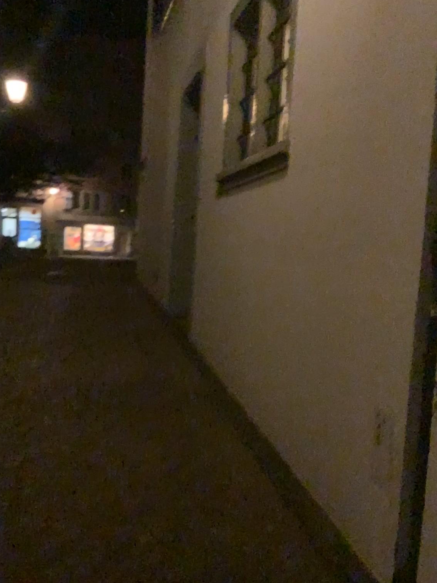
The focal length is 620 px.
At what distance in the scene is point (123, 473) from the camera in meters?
3.58

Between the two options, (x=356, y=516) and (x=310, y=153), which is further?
(x=310, y=153)

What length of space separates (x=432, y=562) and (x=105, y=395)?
11.2ft

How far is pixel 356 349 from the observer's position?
2486 mm

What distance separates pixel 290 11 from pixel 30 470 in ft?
9.84

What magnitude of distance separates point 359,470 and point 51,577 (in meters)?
1.35

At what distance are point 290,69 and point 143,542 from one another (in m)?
2.55

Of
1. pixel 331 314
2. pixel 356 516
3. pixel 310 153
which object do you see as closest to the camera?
pixel 356 516

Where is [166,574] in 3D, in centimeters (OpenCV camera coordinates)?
(-22, 120, 262)

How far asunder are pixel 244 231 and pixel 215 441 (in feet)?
4.76

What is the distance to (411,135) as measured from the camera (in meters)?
2.15

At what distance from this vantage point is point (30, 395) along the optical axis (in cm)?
487

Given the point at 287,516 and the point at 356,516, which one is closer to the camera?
the point at 356,516

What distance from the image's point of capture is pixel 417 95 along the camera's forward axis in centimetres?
212

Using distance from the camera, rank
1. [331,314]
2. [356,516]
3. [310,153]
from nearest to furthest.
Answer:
[356,516] → [331,314] → [310,153]

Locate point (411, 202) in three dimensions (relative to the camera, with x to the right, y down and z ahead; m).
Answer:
(0.66, -0.31, 2.14)

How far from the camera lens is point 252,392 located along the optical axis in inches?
154

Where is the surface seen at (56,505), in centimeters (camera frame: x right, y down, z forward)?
(-83, 110, 318)

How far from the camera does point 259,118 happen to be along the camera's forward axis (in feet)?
14.1

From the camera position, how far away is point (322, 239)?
2889mm

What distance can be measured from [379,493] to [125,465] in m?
1.87

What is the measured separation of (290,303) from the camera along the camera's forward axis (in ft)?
10.6

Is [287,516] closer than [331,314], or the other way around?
[331,314]
